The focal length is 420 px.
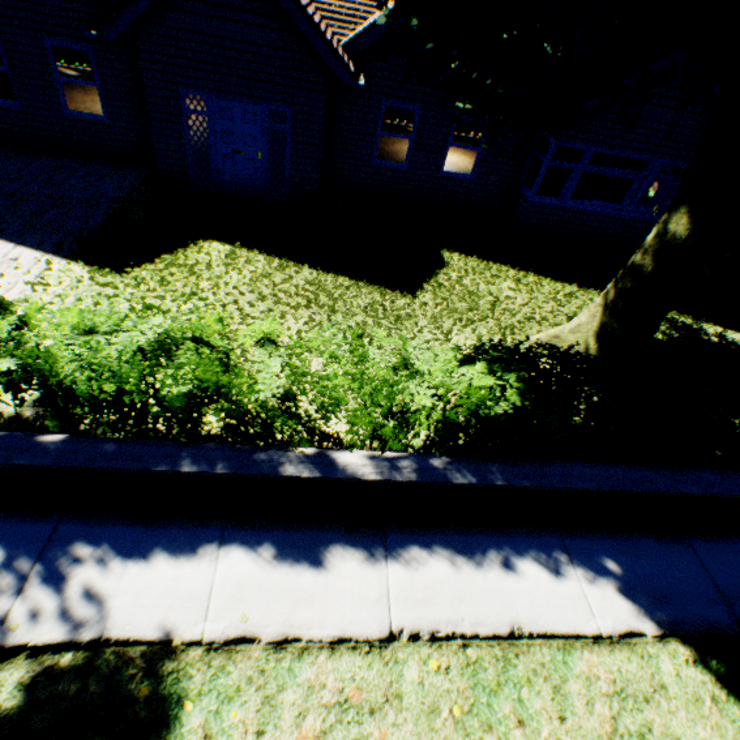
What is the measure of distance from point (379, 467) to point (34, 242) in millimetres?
8167

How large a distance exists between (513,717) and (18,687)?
13.6 ft

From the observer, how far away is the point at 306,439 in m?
4.54

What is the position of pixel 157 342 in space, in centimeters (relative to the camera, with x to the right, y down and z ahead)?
(-218, -29, 425)

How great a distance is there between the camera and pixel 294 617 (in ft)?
13.4

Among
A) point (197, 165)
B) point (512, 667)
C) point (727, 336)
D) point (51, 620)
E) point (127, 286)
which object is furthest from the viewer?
point (197, 165)

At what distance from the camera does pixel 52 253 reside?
7.75 metres

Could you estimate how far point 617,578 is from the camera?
16.3 ft

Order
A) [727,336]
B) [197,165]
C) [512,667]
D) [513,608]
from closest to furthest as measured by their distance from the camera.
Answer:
1. [512,667]
2. [513,608]
3. [727,336]
4. [197,165]

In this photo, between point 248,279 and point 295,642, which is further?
point 248,279

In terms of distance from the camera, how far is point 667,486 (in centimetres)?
517

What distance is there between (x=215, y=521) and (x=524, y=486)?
11.4 ft

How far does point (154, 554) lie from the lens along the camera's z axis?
428cm

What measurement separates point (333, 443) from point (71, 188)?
9739 millimetres

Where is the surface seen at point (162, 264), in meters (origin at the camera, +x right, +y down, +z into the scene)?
(-4.05, -2.08, 8.04)

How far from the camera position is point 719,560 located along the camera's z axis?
17.6 ft

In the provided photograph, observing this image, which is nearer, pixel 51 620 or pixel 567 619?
pixel 51 620

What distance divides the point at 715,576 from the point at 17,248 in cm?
1207

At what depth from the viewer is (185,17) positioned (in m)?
8.44

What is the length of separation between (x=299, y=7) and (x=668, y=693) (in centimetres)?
1180

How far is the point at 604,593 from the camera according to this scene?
4809 mm

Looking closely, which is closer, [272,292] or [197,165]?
[272,292]

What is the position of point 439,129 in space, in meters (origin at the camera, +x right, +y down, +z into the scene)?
(1.89, -6.61, 11.26)
